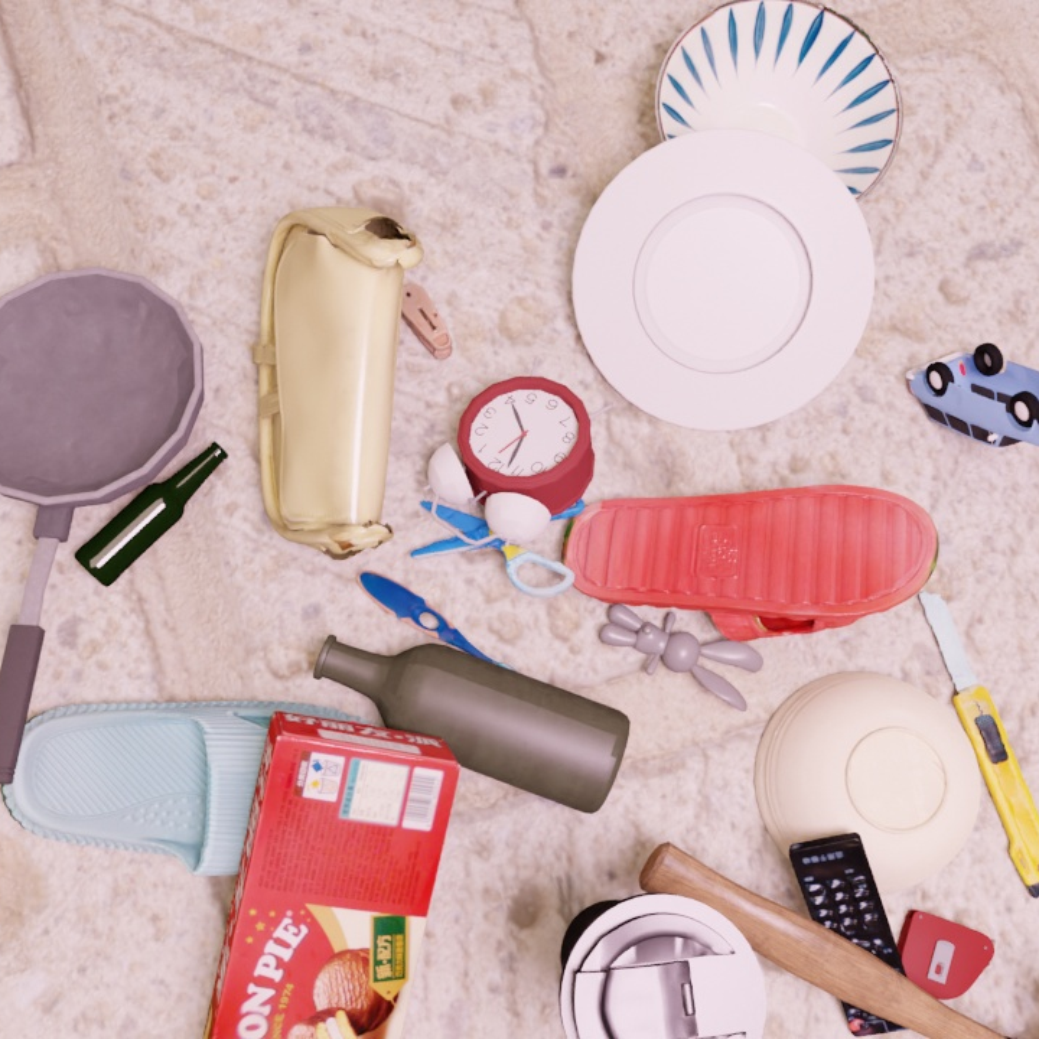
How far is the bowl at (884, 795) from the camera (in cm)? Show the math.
Edge pixels: (752, 782), (982, 782)
Actual size across the view ≈ 15.1 cm
Size in the image = 982 - 752 = 230 px
Focal length ≈ 1320 px
Distance from the camera = focal length * actual size / size in the image = 1320 * 15.1 / 230 = 86.7 cm
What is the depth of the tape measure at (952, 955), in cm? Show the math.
Edge pixels: (901, 927), (990, 962)
Actual size across the view ≈ 6.3 cm
Size in the image = sqrt((990 - 901)^2 + (962 - 927)^2) = 96 px
Distance from the camera = focal length * actual size / size in the image = 1320 * 6.3 / 96 = 86.6 cm
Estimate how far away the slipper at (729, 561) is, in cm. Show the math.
Edge pixels: (563, 561), (937, 538)
Actual size across the view ≈ 25.6 cm
Size in the image = sqrt((937 - 563)^2 + (561 - 538)^2) = 375 px
Distance from the camera = focal length * actual size / size in the image = 1320 * 25.6 / 375 = 90.1 cm
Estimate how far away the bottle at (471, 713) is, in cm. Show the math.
Edge pixels: (317, 655), (618, 767)
Actual size across the view ≈ 21.2 cm
Size in the image = sqrt((618 - 317)^2 + (767 - 655)^2) = 321 px
Distance from the camera = focal length * actual size / size in the image = 1320 * 21.2 / 321 = 87.2 cm
